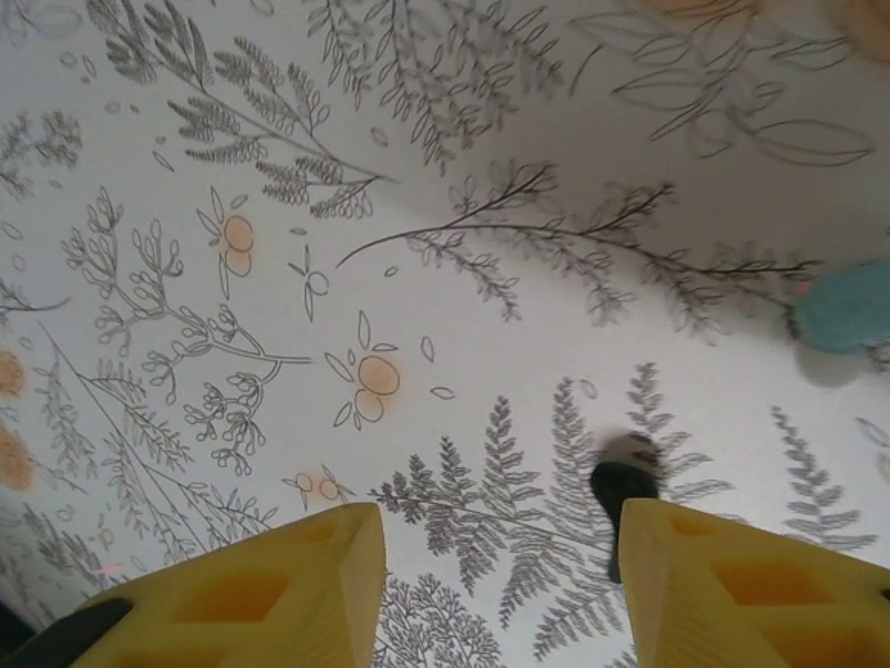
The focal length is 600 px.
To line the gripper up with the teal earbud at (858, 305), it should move seven centimetres to the right and two centimetres up.
